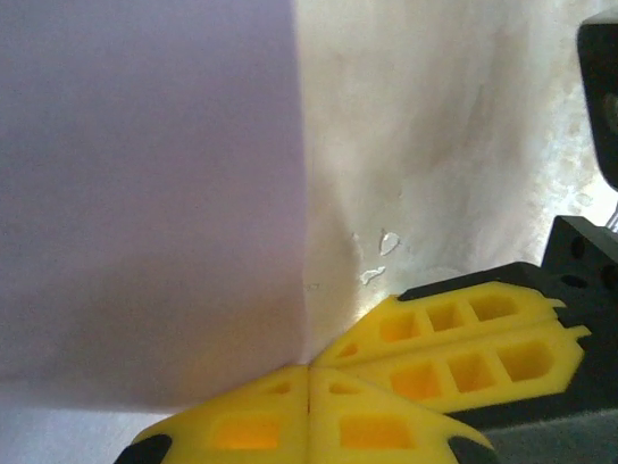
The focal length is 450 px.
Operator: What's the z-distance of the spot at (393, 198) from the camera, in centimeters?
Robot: I'd estimate 12.2 cm.
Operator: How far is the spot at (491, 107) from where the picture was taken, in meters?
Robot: 0.152 m.
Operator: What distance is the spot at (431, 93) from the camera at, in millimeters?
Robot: It's about 120 mm away.
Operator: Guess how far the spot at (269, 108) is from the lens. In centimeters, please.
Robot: Close to 8.0 cm.
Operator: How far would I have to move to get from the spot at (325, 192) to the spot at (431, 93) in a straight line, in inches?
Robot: Roughly 1.8 in in a straight line.
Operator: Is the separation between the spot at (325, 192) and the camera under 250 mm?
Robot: yes
